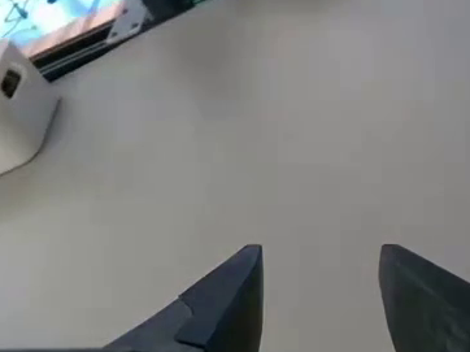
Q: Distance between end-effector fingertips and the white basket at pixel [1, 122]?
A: The fingertips are 42.6 cm from the white basket.
